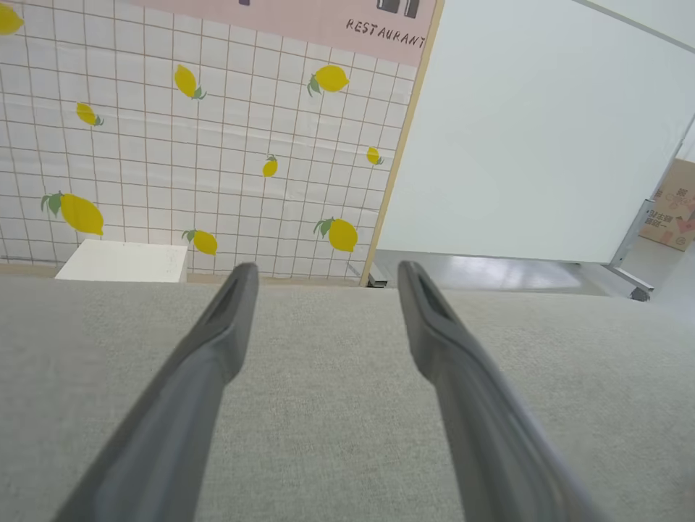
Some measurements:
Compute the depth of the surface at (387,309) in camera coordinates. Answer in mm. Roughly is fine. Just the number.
368
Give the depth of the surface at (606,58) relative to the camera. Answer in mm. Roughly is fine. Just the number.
1079
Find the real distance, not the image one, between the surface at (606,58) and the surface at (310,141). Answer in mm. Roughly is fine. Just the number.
978
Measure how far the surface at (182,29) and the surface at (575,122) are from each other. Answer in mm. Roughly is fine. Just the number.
1166
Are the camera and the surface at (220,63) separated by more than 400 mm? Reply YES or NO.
YES
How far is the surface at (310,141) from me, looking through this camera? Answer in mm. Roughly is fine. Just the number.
758
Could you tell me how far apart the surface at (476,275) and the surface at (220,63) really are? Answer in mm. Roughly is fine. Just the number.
1029
